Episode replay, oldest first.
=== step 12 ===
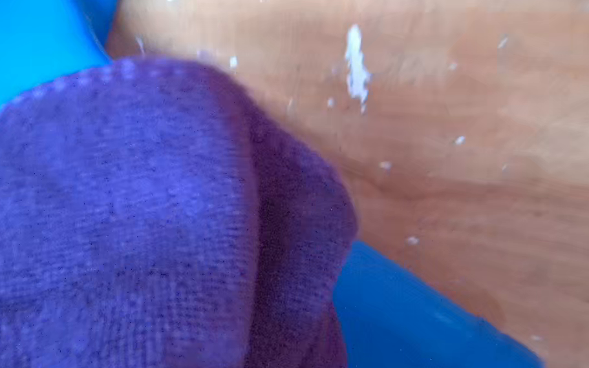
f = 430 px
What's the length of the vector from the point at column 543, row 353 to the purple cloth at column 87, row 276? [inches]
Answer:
About 6.0 inches apart.
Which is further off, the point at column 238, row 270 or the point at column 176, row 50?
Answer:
The point at column 176, row 50, it's more distant.
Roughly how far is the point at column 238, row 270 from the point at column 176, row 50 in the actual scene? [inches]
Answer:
Around 6.4 inches, point to point.
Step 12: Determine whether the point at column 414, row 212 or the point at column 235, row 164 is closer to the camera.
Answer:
The point at column 235, row 164 is nearer.
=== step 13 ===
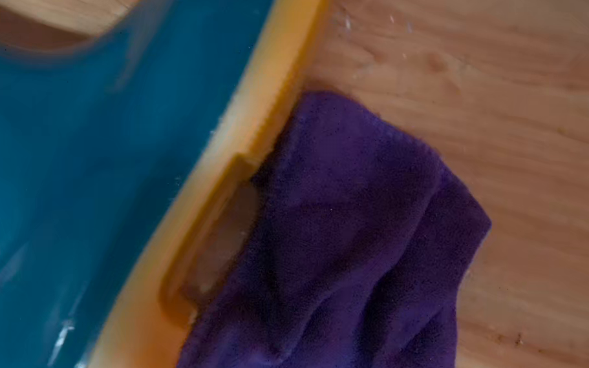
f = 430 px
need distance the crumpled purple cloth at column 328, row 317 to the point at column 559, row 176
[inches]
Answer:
Estimated: 5.6 inches.
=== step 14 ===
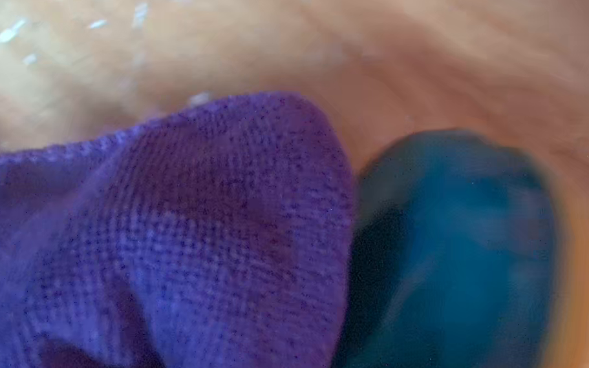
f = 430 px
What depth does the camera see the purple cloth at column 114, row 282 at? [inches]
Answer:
The depth is 2.4 inches.
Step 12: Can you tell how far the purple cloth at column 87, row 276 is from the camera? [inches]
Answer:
About 2.3 inches.
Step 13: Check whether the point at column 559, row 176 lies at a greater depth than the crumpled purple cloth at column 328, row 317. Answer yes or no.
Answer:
Yes
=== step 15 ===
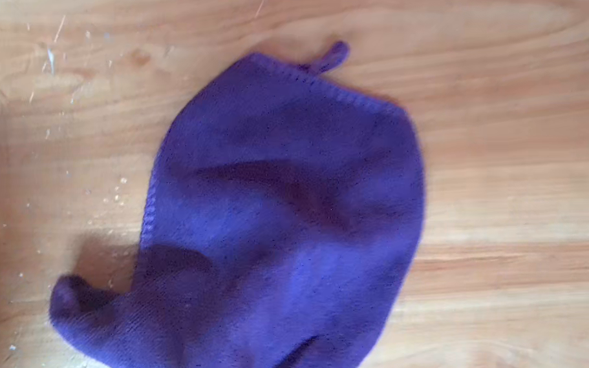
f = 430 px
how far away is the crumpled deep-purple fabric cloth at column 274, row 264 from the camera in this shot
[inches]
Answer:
The camera is 8.0 inches from the crumpled deep-purple fabric cloth at column 274, row 264.
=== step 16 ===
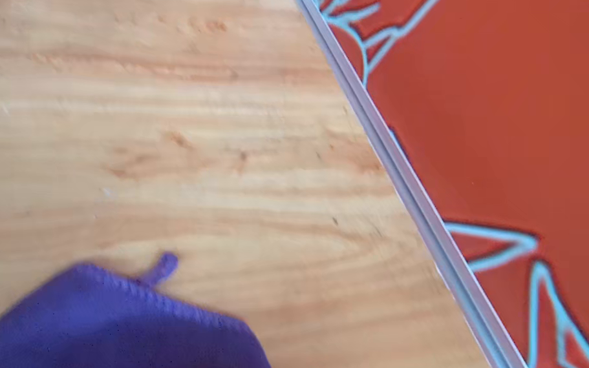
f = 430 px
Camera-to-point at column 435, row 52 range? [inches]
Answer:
Estimated at 15.3 inches.
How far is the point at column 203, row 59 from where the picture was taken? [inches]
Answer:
It's roughly 12.3 inches from the lens.
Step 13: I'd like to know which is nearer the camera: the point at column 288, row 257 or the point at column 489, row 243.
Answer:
The closer one is the point at column 288, row 257.
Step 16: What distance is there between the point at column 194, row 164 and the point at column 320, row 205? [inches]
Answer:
I'd say 3.1 inches.
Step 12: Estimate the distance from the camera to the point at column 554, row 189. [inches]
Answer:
6.7 inches or so.
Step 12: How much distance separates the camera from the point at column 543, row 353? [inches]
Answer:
About 6.3 inches.
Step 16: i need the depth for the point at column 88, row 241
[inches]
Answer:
The point at column 88, row 241 sits about 7.5 inches away.
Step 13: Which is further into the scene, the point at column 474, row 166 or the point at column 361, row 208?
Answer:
The point at column 474, row 166, I'd say.
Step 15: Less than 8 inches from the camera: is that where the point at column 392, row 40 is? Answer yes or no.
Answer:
No
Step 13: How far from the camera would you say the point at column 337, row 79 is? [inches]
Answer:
Estimated at 8.9 inches.
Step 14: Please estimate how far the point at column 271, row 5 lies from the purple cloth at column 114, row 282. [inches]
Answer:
They're about 4.9 inches apart.
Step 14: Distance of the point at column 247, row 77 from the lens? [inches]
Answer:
6.4 inches, roughly.
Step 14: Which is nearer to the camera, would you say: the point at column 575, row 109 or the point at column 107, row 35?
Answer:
The nearer one is the point at column 107, row 35.
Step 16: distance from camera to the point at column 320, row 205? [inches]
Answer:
10.8 inches or so.
